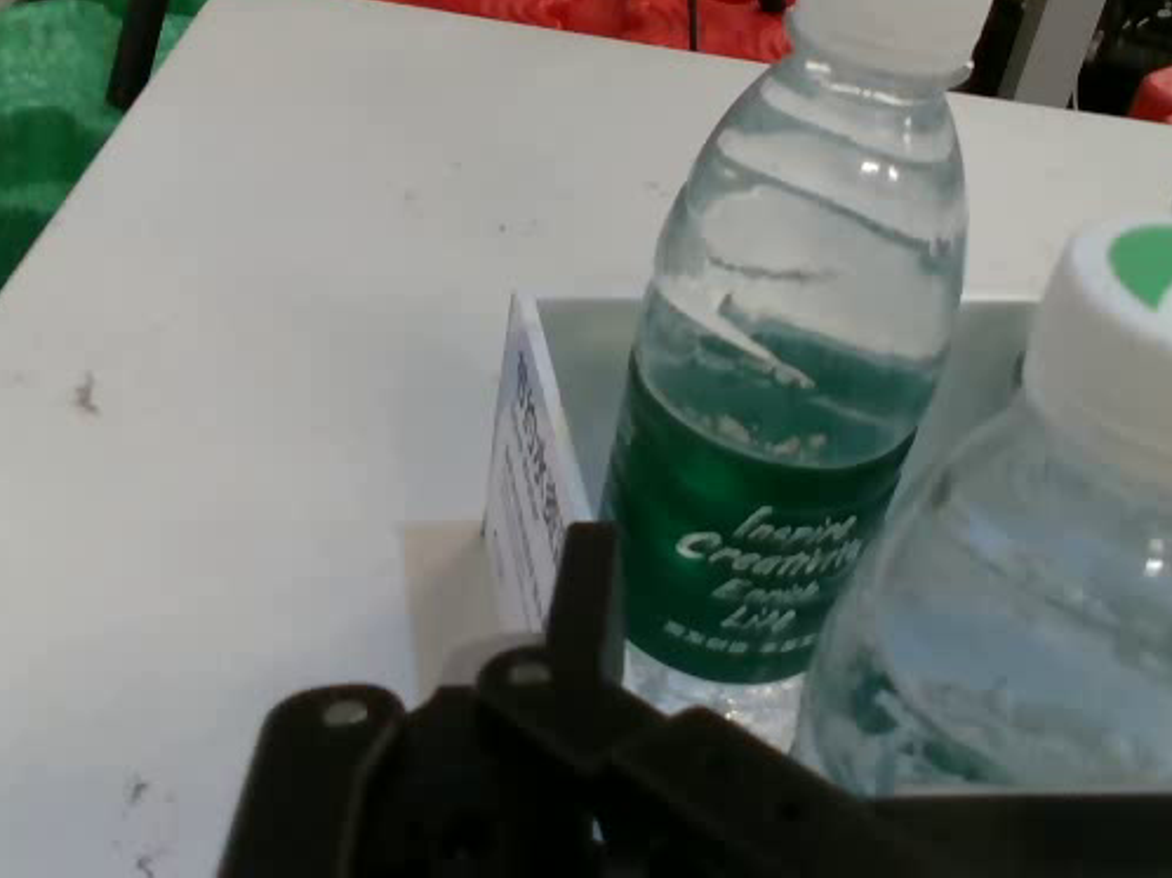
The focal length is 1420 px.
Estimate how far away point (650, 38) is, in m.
0.80
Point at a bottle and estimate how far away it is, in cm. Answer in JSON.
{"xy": [801, 300], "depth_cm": 25.3}
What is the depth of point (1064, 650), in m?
0.17
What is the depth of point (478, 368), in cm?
44.0
